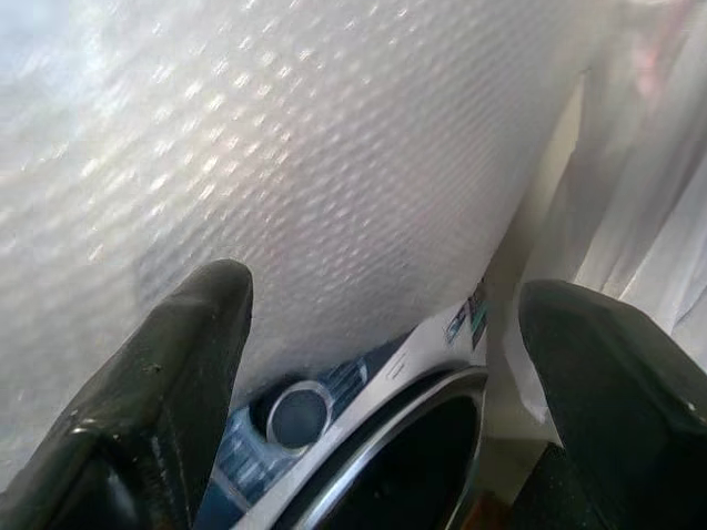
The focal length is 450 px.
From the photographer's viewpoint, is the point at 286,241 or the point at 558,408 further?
the point at 286,241

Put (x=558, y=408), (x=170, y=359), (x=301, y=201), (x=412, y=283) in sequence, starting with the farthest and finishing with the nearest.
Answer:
(x=412, y=283) > (x=301, y=201) > (x=558, y=408) > (x=170, y=359)

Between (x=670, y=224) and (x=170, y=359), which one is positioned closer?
(x=170, y=359)

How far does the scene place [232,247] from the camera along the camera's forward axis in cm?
16.9

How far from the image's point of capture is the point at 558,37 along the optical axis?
0.263 meters

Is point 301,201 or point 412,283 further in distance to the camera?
point 412,283

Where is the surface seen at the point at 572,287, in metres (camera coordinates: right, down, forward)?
(0.043, 0.004, 0.088)

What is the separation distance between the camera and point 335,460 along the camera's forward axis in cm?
38.8

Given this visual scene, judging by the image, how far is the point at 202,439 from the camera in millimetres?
73

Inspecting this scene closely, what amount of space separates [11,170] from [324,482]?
342mm

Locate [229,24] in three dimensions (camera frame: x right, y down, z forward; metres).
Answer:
(-0.036, -0.071, 0.131)

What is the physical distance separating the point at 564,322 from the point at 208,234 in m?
0.119

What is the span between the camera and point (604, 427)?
0.072 meters

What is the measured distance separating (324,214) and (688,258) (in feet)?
1.090

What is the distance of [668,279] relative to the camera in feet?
1.246

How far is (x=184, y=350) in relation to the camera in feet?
0.214

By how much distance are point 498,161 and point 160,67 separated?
0.214 metres

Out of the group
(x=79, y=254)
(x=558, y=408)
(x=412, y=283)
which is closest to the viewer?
(x=558, y=408)

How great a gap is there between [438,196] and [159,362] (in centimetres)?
21.3

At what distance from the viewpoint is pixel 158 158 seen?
5.30 inches

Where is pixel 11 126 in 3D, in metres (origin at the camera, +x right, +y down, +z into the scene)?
(-0.083, -0.033, 0.109)

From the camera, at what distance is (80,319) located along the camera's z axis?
5.44 inches

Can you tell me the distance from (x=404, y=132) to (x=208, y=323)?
0.524 feet
